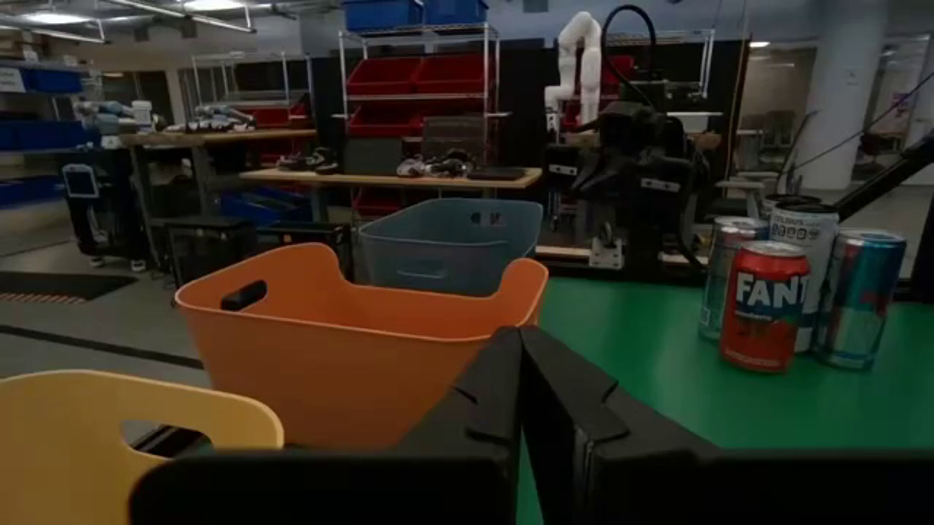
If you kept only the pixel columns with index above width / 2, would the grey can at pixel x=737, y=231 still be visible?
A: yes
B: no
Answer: A
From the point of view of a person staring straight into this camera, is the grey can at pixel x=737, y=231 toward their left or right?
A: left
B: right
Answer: A
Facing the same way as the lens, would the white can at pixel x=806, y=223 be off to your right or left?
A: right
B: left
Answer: A
